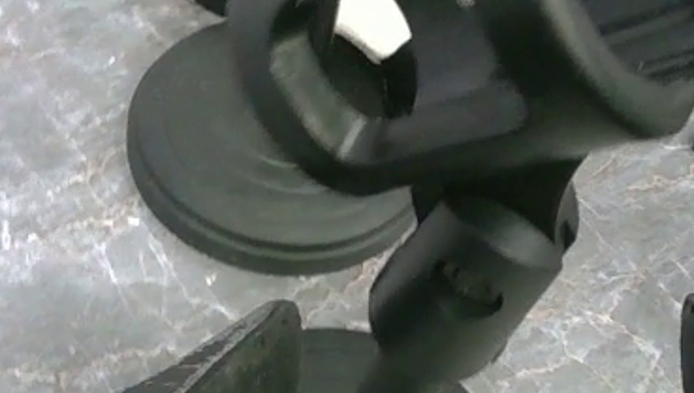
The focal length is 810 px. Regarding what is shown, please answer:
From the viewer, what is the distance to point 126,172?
0.303 meters

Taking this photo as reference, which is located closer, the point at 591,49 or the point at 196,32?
the point at 591,49

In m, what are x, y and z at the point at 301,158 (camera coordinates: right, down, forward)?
(-0.005, -0.004, 0.100)

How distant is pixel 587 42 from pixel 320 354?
204mm

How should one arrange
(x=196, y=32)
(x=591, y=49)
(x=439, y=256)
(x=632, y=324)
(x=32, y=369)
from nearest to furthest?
(x=591, y=49) < (x=439, y=256) < (x=32, y=369) < (x=632, y=324) < (x=196, y=32)

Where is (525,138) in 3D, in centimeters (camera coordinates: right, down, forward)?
(1.8, -0.6, 7.9)

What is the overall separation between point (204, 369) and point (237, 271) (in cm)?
17.6

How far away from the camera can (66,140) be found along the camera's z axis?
30.6 centimetres

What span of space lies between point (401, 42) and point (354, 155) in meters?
0.199

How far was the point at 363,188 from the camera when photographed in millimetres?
100

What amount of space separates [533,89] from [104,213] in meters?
0.240

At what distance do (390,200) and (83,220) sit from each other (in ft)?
0.335

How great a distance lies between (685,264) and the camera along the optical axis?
322 mm

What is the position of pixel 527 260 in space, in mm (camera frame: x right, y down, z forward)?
(25, 9, 109)

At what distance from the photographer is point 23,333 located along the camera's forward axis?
10.40 inches

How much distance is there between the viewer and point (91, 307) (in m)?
0.272

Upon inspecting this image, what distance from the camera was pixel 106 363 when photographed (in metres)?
0.263

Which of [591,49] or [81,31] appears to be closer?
[591,49]

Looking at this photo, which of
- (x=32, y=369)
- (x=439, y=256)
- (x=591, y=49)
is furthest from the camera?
(x=32, y=369)

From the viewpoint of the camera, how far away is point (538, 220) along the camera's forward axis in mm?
109

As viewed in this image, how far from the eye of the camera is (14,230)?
28.3 cm

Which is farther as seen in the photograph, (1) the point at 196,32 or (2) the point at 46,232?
(1) the point at 196,32

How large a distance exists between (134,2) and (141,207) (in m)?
0.099
